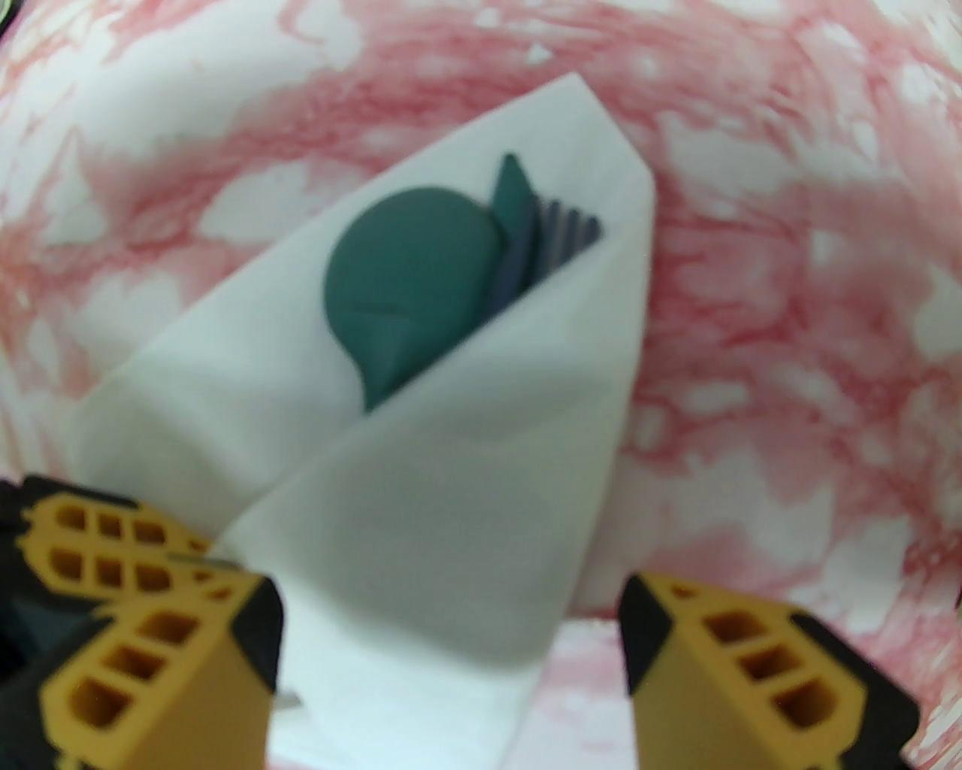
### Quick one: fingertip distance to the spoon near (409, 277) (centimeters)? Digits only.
7.0

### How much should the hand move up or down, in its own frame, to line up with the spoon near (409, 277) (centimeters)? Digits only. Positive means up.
5.2

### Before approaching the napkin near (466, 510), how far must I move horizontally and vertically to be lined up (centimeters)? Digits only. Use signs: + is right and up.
0.1, 0.7

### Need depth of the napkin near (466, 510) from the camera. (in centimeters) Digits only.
10.7

